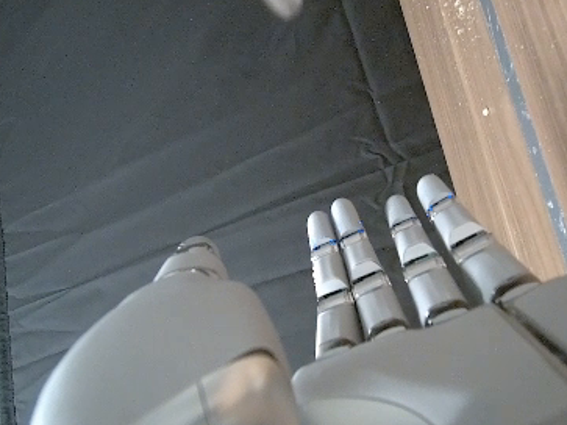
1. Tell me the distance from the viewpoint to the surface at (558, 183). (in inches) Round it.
8
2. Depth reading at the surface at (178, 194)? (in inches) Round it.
25
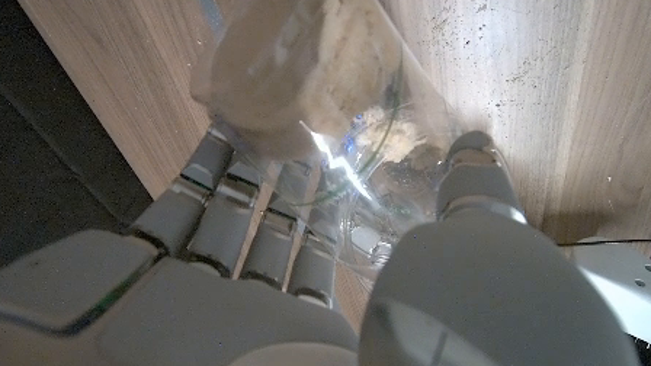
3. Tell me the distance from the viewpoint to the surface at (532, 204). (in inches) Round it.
17
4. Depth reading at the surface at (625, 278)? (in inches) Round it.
13
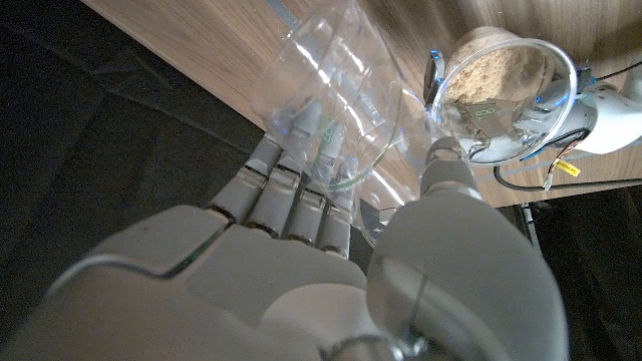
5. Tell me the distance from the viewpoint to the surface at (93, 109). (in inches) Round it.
15
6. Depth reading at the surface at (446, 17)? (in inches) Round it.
13
